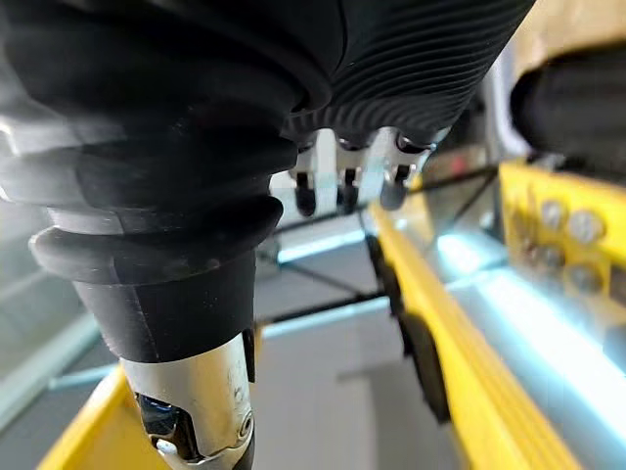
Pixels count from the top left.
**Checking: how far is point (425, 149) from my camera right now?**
Approximately 13.1 centimeters.

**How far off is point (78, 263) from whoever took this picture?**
Depth: 5.2 centimeters.

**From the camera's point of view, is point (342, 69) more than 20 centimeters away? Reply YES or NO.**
NO

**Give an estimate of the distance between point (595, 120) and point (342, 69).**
They're about 33.6 centimeters apart.

